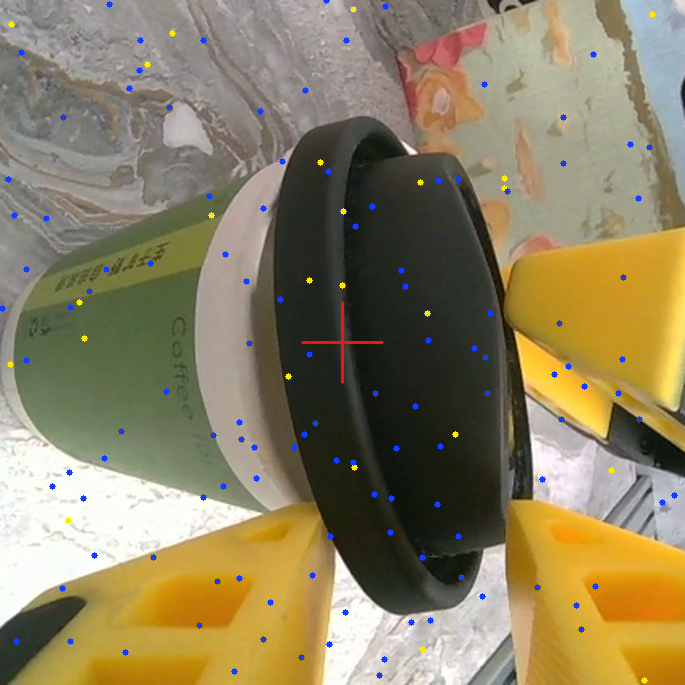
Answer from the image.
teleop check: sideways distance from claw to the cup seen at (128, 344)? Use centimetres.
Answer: Left 5.5 centimetres
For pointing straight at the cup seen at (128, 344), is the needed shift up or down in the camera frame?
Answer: Up
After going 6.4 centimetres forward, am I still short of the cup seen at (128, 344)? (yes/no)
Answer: No
